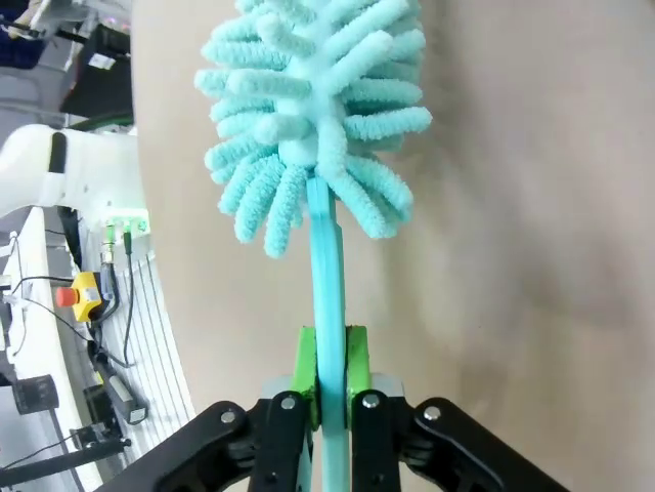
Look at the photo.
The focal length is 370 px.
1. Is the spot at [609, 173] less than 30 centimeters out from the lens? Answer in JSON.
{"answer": true}
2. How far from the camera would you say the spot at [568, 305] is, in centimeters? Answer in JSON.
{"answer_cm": 16.1}
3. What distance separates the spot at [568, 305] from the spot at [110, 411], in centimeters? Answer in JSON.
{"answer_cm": 79.7}
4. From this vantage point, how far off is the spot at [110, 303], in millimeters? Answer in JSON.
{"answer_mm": 618}
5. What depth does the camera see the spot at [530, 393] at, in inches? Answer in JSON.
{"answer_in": 6.7}
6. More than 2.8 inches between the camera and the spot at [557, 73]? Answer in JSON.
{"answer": true}
